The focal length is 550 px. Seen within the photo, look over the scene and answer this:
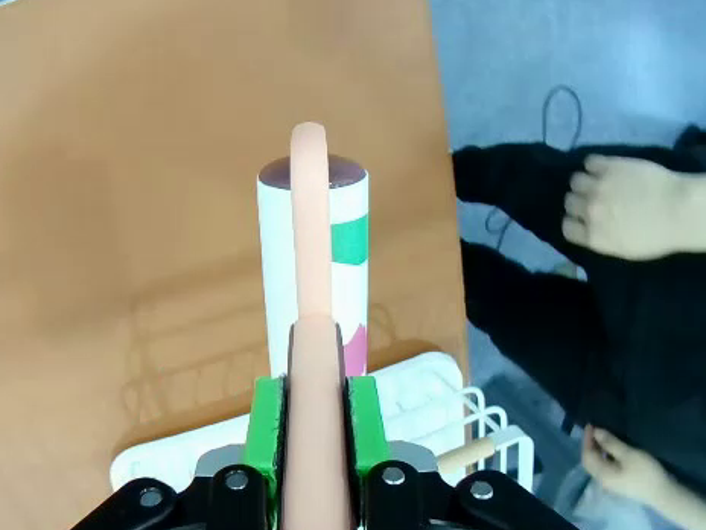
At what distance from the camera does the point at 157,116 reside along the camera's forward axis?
33.8cm

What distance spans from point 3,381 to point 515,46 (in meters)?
1.343

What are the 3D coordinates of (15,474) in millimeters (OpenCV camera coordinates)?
(-278, 177, 377)

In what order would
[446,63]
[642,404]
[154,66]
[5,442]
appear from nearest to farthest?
[154,66], [5,442], [642,404], [446,63]

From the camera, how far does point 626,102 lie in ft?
4.886

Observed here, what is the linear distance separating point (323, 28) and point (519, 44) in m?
1.130

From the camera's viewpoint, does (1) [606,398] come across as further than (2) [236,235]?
Yes

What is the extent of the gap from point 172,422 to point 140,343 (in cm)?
7.6

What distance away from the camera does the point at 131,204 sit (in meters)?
0.350

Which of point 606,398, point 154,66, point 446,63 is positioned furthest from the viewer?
point 446,63

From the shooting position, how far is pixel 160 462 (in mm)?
415

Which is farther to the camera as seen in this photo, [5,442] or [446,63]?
[446,63]

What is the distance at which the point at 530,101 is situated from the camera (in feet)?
4.505

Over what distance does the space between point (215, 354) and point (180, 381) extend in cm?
3.6

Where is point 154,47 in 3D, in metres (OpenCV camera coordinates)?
(-0.127, -0.141, 0.323)

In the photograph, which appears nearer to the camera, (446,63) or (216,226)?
(216,226)

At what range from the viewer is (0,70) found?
0.290 metres

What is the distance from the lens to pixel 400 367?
468 mm

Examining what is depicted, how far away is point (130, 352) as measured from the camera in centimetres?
38.2

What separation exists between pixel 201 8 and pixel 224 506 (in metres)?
0.325

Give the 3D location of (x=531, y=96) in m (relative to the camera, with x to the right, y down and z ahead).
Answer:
(0.479, -0.442, 1.369)

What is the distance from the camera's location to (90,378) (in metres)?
0.377

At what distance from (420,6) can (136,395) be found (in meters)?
0.364
